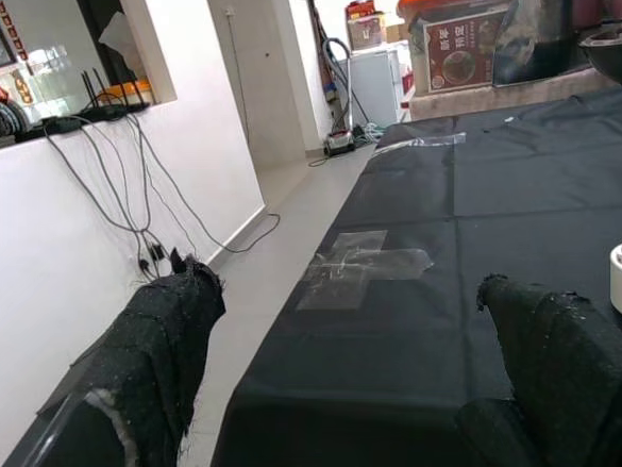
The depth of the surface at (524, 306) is 86 mm.
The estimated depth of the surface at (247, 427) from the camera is 250 mm.
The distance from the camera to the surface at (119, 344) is 69 mm.
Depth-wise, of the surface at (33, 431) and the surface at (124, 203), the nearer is the surface at (33, 431).
